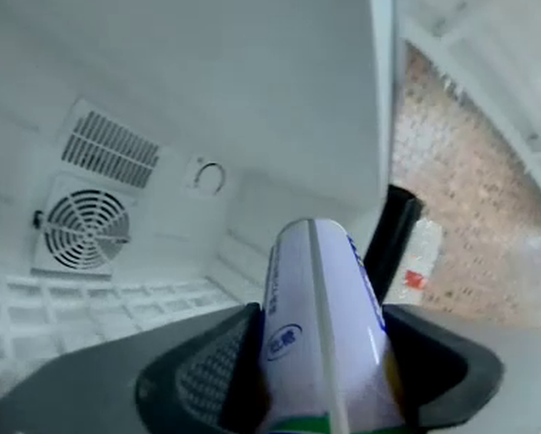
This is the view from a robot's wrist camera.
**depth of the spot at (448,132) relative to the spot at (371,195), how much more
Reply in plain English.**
The additional distance from the camera to the spot at (448,132), beyond the spot at (371,195), is 846 millimeters.

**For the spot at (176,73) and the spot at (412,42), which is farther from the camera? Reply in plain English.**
Between the spot at (176,73) and the spot at (412,42), the greater distance from the camera belongs to the spot at (412,42).

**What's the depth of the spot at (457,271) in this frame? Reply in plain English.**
The estimated depth of the spot at (457,271) from the camera is 1158 millimeters.

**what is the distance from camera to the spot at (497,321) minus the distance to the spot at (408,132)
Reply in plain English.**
Depth-wise, the spot at (497,321) exceeds the spot at (408,132) by 265 millimeters.

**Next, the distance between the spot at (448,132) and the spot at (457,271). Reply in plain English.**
The vector from the spot at (448,132) to the spot at (457,271) has a length of 986 millimeters.

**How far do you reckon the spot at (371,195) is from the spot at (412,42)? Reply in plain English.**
From the spot at (371,195) to the spot at (412,42) it is 1578 millimeters.

